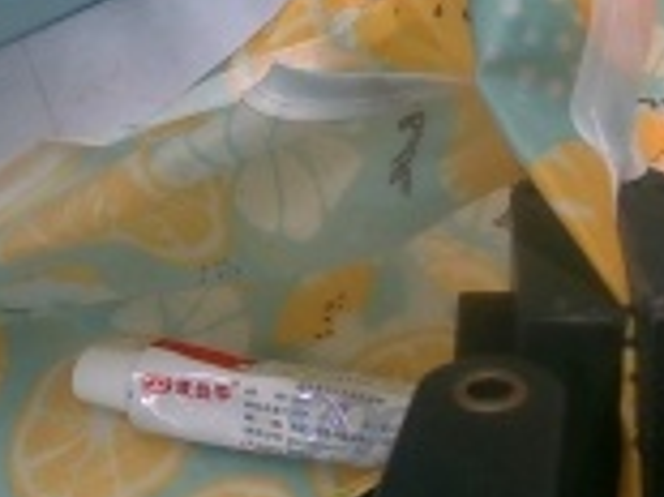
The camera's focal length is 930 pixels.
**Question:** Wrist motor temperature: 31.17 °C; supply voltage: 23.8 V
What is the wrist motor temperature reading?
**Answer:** 31.17 °C

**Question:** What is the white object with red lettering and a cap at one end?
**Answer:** A small squeeze tube.

**Question:** I want to know how far pixel 199,374 is from the camera. Answer in inches.
**Answer:** 8.7 inches

**Question:** depth from camera for pixel 533,490
Answer in inches.
**Answer:** 2.4 inches

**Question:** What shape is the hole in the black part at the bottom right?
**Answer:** Round.

**Question:** Distance of the white tube at 242,400 from camera < 4 inches? Reply YES or NO.
**Answer:** NO

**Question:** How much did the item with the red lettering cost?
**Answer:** Can't tell from the photo.

